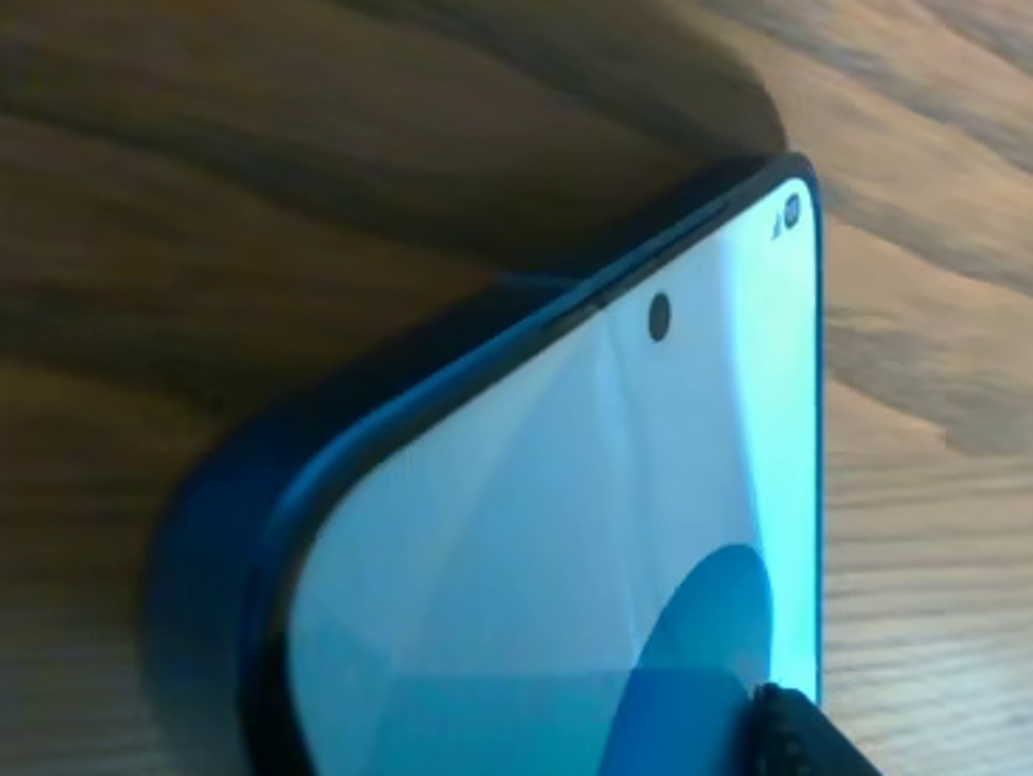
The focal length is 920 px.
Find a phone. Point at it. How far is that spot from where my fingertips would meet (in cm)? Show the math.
Where the fingertips would meet: pixel (582, 743), depth ≈ 9.5 cm
Phone: pixel (486, 574), depth ≈ 6.4 cm
Ahead = object depth − fingertip depth = 6.4 − 9.5 = -3.1 cm
Right of the fingertips ≈ -0.6 cm
Down from the fingertips ≈ -2.3 cm
Total distance = √(ahead² + right² + down²) = √((-3.1)² + (-0.6)² + (-2.3)²) = 3.9 cm
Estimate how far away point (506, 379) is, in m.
0.065
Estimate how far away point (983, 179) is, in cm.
11.2
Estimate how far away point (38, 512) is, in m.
0.072
